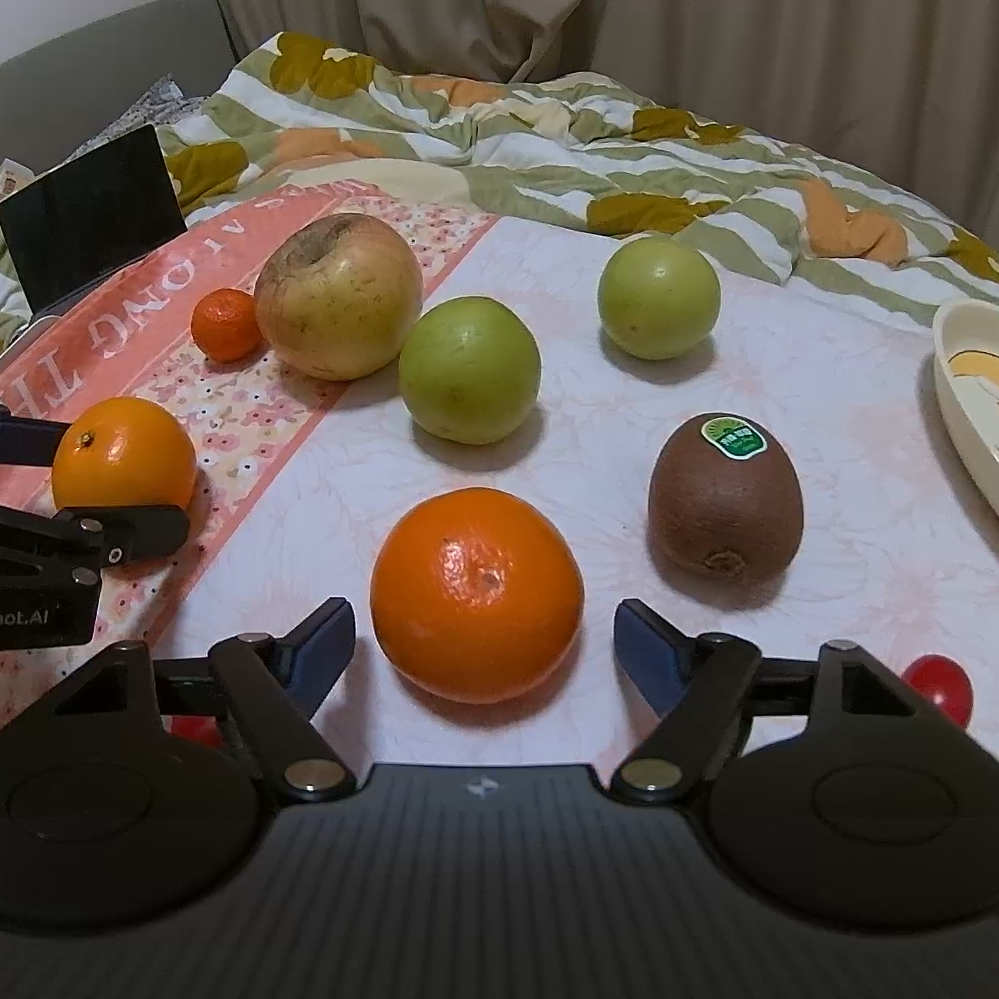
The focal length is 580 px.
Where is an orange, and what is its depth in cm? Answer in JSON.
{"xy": [474, 584], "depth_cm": 13.8}
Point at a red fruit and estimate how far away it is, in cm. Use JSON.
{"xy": [935, 678], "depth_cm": 12.7}
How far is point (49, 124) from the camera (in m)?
0.81
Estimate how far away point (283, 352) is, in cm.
21.7
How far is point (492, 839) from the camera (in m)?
0.05
